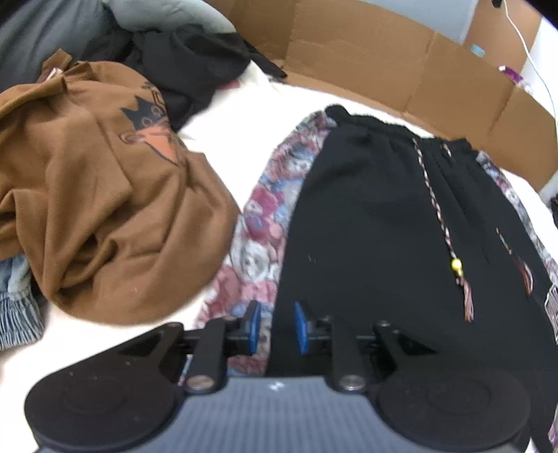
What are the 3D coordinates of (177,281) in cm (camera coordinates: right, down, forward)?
(-5.7, 2.2, 13.8)

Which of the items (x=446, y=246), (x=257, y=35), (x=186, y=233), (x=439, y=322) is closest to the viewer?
(x=186, y=233)

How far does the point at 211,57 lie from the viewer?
252 mm

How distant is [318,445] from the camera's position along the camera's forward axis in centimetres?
3.8

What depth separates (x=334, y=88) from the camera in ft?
1.557

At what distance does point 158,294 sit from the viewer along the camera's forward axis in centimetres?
13.2

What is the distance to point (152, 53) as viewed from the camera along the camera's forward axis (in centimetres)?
22.6

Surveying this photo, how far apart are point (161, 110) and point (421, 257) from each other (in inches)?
10.22

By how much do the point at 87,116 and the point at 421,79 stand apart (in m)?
0.549

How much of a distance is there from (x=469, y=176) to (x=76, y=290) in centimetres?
43.9

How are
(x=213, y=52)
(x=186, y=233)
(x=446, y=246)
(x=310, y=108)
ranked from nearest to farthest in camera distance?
(x=186, y=233) < (x=446, y=246) < (x=213, y=52) < (x=310, y=108)

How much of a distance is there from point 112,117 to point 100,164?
0.150ft

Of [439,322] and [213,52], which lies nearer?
[439,322]

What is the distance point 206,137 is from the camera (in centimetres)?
25.6

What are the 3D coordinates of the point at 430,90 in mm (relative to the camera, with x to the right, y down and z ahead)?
(309, -309, 394)

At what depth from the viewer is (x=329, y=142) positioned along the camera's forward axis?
0.239 metres

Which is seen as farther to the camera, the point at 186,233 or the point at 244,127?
the point at 244,127

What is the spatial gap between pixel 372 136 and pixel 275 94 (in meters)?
0.157

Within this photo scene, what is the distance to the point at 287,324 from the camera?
0.471 feet

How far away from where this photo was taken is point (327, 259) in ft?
0.587

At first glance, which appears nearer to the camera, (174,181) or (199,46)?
(174,181)

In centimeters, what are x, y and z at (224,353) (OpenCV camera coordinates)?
(-1.7, 3.5, 7.5)

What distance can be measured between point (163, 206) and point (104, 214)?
0.134 feet
